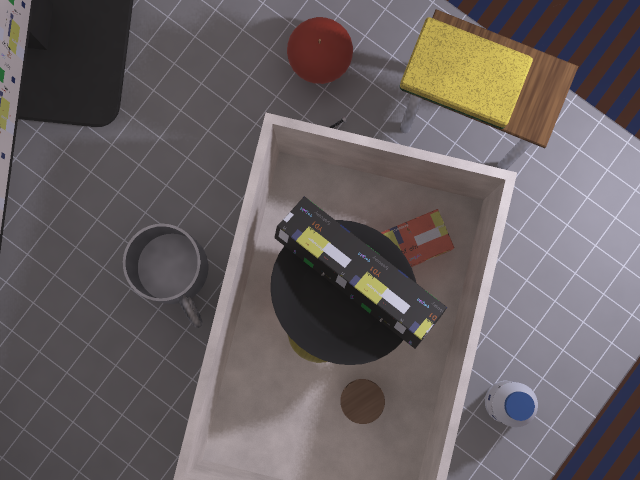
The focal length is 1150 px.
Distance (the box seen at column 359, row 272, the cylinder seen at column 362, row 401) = 0.2 m
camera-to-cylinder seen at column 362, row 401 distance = 1.3 m
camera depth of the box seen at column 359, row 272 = 1.2 m
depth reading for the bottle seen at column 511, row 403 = 1.2 m
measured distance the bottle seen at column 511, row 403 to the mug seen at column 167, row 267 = 0.4 m
